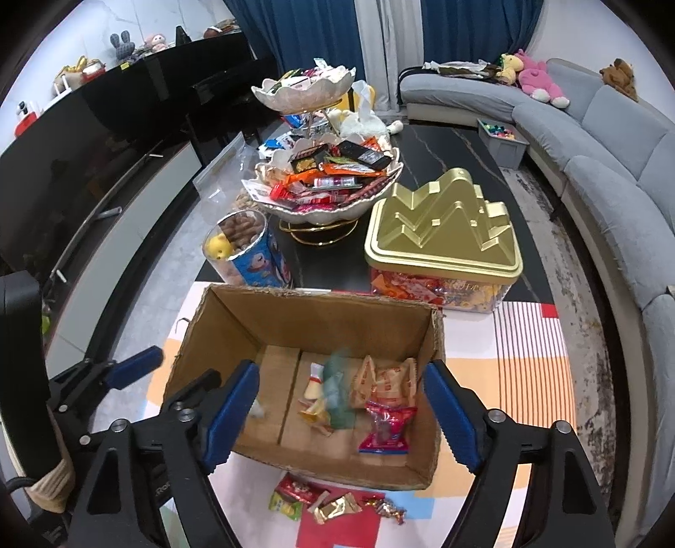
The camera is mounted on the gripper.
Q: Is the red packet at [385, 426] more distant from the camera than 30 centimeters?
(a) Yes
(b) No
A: b
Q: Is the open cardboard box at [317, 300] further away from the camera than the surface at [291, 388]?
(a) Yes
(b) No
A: b
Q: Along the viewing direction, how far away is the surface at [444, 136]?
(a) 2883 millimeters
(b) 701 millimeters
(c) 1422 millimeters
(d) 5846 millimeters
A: b
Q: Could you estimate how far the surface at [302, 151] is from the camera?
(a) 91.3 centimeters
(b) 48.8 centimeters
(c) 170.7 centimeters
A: b
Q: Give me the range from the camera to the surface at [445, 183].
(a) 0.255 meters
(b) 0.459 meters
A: a
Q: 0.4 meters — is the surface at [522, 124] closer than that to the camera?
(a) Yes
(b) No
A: b
